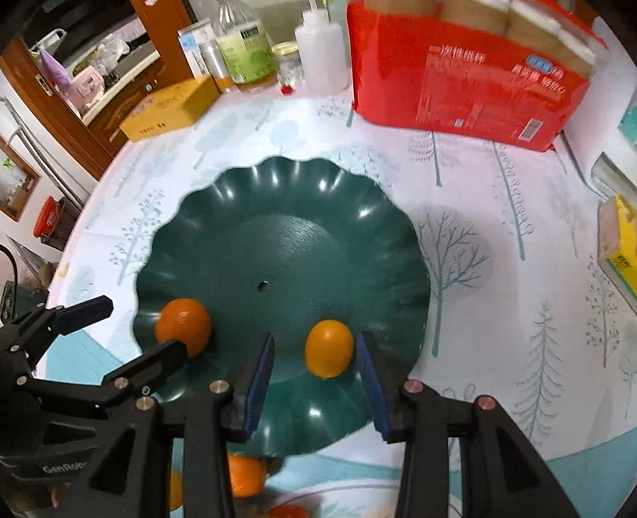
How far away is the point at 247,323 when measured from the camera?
0.184 meters

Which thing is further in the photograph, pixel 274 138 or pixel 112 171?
pixel 112 171

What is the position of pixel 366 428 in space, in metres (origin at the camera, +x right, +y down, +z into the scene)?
(0.034, 0.117, 0.146)

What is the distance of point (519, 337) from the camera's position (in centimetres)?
15.1

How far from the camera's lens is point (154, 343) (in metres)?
0.173

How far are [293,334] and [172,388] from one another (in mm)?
108

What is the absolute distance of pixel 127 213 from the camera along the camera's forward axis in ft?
0.887

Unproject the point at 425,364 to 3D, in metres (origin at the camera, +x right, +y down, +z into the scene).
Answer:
(0.076, 0.074, 0.159)

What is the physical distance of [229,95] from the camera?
1.161 feet

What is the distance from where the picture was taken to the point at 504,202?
0.202m

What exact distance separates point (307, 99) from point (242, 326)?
303mm

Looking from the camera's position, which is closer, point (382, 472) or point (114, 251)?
point (382, 472)

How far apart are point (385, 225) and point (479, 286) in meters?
0.092

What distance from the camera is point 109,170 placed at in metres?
0.341

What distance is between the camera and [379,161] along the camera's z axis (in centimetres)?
23.8

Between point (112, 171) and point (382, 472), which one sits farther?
point (112, 171)

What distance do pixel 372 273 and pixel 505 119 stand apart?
0.789ft

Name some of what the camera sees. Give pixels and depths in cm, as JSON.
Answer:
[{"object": "red package", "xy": [468, 85], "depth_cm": 17.0}, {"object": "small orange", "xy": [329, 348], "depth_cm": 14.5}]
